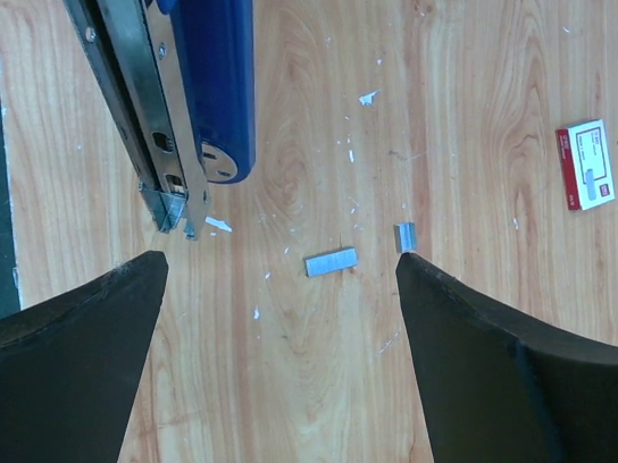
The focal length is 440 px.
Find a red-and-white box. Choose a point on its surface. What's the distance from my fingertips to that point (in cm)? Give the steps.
Where the fingertips would meet: pixel (279, 265), depth ~ 14.9 cm
Red-and-white box: pixel (583, 142), depth ~ 35.5 cm
Ahead = object depth - fingertip depth = 35.5 - 14.9 = 20.6 cm
Right of the fingertips ~ 23.7 cm
Down from the fingertips ~ -7.2 cm
Straight-line distance = sqrt(ahead**2 + right**2 + down**2) = sqrt(20.6**2 + 23.7**2 + (-7.2)**2) = 32.2 cm
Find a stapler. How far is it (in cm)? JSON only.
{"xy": [159, 6], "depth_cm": 9.0}
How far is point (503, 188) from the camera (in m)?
0.349
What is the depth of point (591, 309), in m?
0.381
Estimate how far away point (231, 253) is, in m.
0.287
